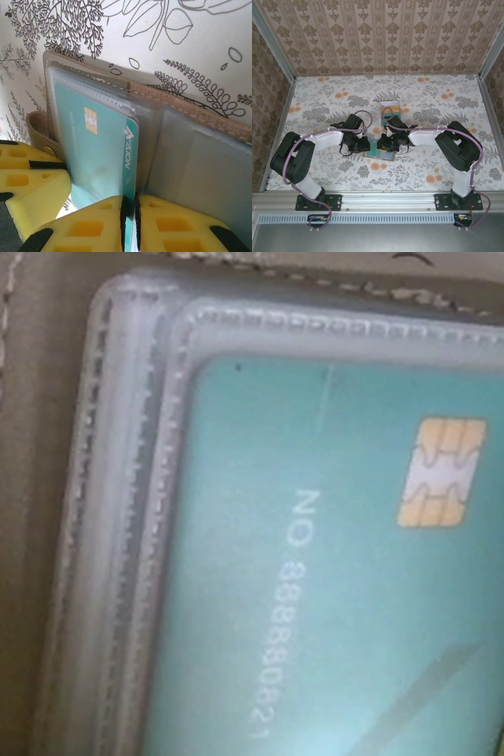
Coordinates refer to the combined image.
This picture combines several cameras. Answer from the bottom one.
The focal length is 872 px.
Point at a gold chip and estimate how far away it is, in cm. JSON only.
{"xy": [443, 471], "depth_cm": 8.6}
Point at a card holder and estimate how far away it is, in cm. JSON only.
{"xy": [17, 506], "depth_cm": 7.5}
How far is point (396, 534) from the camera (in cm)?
8.6
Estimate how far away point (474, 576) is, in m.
0.09
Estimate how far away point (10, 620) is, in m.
0.08
